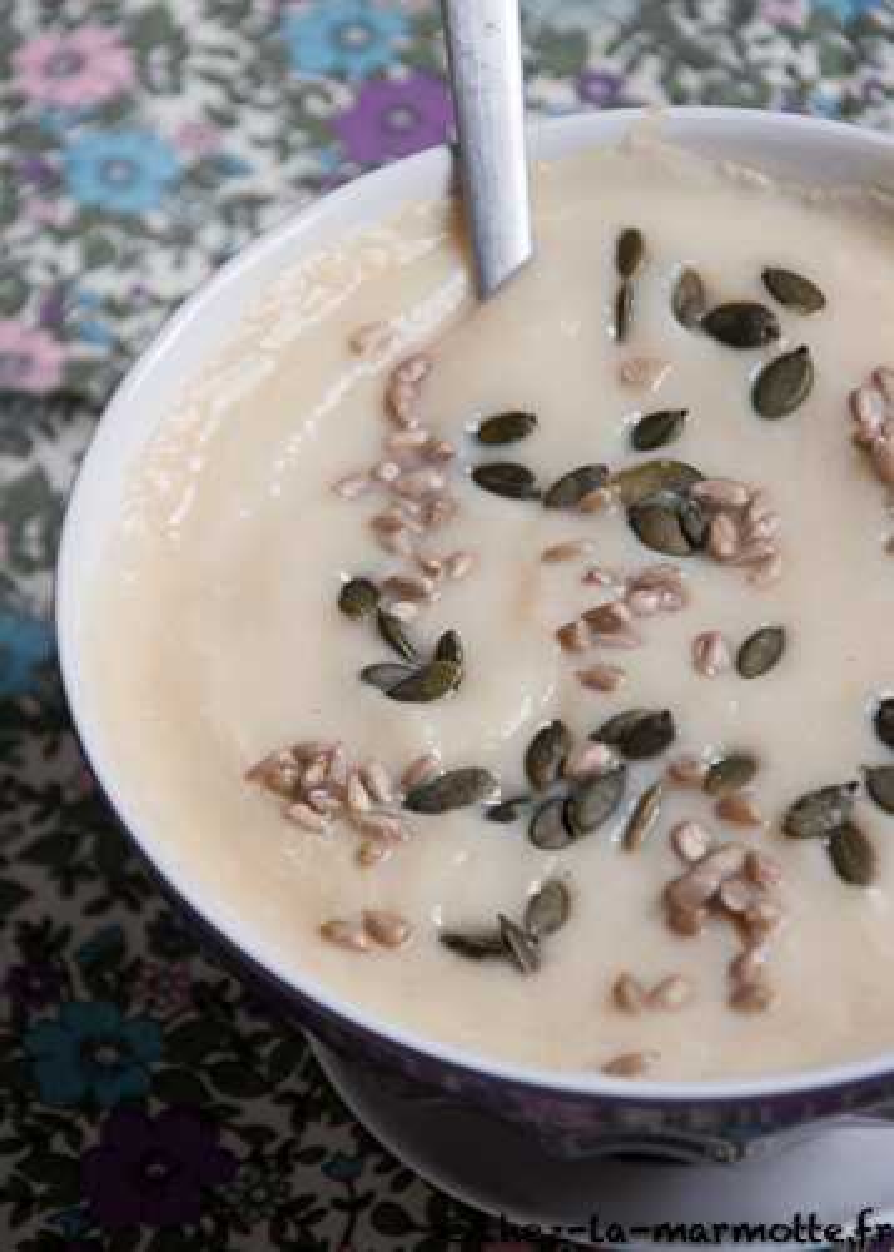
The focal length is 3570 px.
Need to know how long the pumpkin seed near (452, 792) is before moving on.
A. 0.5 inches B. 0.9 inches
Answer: A
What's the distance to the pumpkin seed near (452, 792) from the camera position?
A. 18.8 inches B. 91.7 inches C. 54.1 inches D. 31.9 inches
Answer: A
